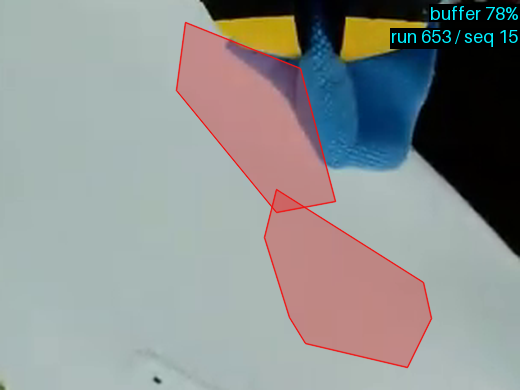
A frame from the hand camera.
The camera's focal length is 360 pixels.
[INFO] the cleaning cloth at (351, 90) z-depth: 11 centimeters
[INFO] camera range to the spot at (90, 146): 24 centimeters
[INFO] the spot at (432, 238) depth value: 24 centimeters
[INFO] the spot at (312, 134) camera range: 12 centimeters
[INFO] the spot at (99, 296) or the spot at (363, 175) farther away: the spot at (99, 296)
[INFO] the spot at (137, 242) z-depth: 26 centimeters
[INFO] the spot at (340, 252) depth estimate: 25 centimeters
